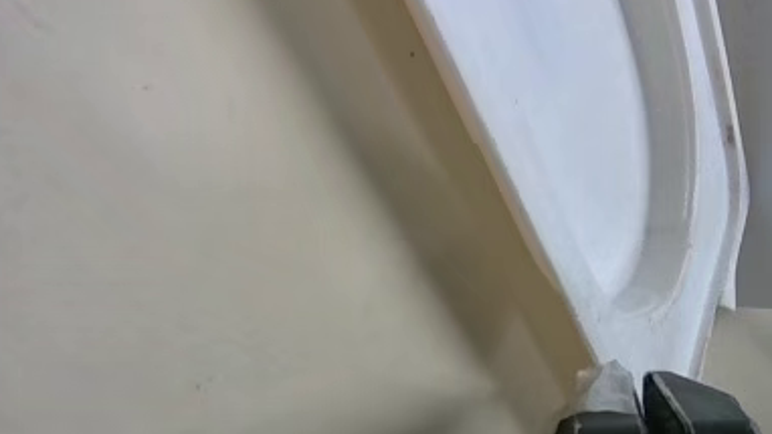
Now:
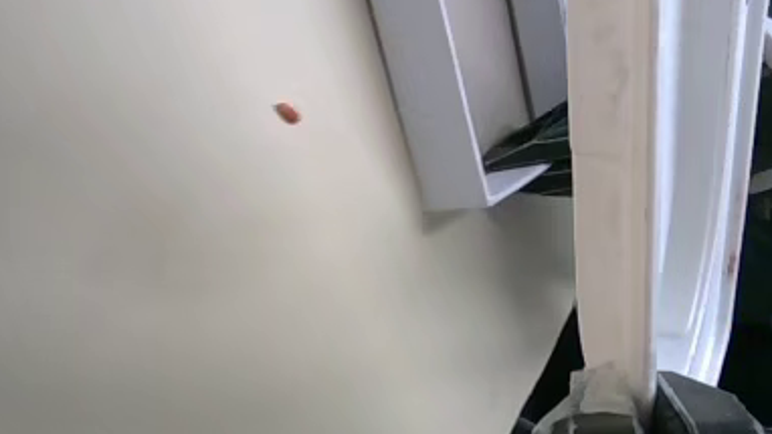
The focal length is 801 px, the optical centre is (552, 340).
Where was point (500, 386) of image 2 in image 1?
out of view
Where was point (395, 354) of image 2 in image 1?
hidden
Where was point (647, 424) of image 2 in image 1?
on the gripper
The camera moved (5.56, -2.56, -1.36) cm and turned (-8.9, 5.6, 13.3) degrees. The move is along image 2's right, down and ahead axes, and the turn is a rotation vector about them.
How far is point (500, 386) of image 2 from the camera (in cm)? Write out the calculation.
Match in image 1: out of view, so can't triangulate
Estimated depth ≈ 24.4 cm
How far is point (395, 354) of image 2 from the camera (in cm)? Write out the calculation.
Match in image 1: hidden, so can't triangulate
Estimated depth ≈ 19.4 cm
